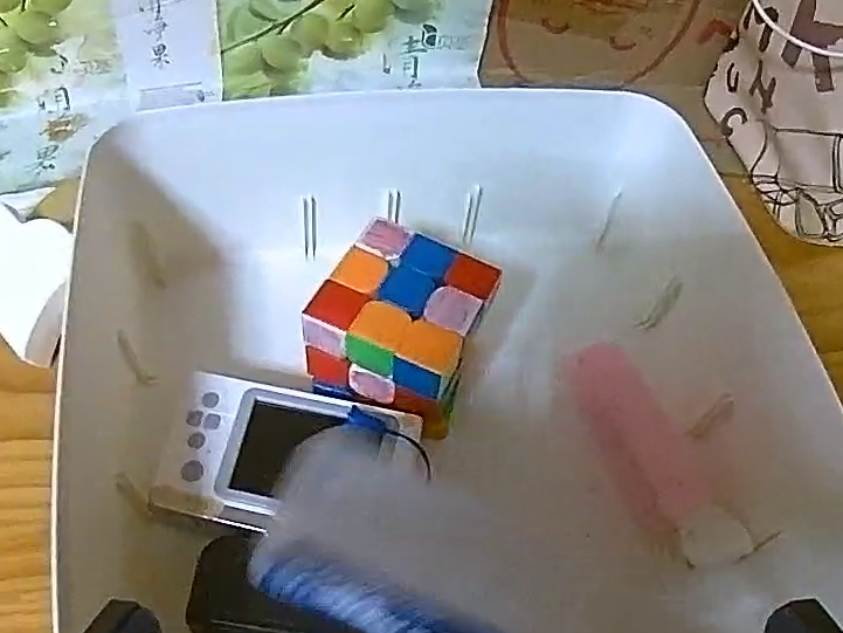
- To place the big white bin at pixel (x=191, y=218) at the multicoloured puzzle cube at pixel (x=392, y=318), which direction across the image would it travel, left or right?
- right
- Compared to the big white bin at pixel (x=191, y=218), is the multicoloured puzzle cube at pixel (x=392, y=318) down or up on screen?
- down
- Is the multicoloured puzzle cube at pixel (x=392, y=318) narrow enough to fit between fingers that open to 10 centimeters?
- yes
